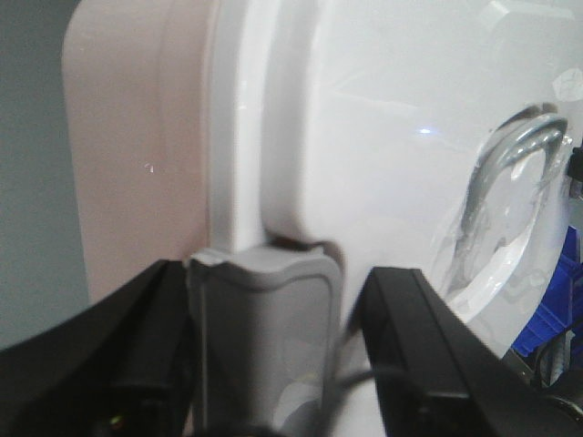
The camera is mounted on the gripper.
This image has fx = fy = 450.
The camera is separated from pixel [414, 114] by 11.2 cm.
The grey latch near [264, 346] sits 8.9 cm from the camera.
Looking through the camera, pixel [471, 317] is about 22.4 cm away.
